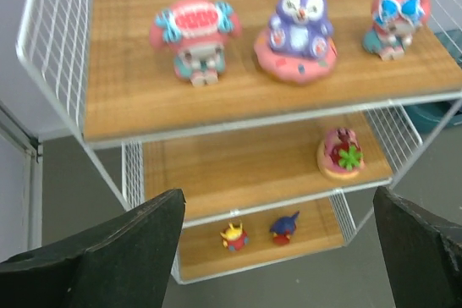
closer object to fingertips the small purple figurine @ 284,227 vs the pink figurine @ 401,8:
The pink figurine
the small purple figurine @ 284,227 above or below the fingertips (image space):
Below
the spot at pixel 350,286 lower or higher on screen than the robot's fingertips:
Lower
